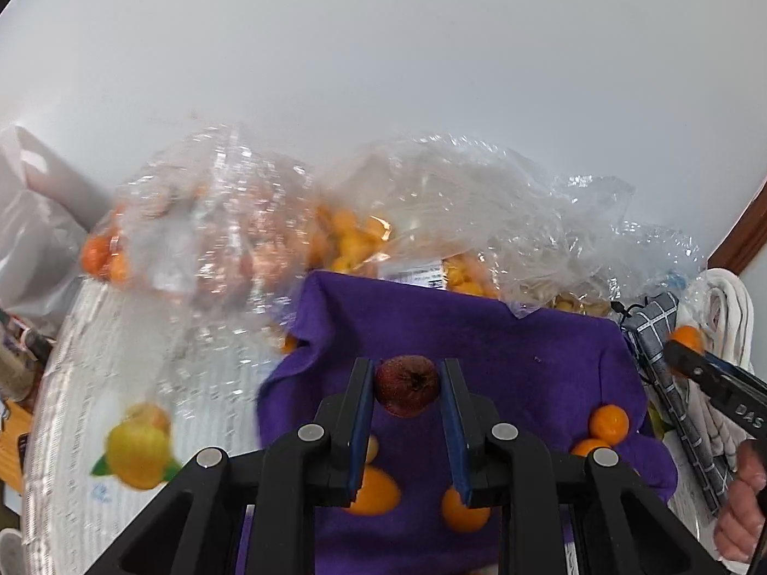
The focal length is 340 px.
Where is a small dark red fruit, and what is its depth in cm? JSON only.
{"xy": [406, 380], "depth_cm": 11.3}
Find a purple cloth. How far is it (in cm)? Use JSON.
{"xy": [546, 368], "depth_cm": 29.9}
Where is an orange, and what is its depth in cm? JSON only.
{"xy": [461, 519], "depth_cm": 16.9}
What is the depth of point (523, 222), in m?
0.314
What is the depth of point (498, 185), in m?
0.297
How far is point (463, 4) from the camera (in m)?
0.204
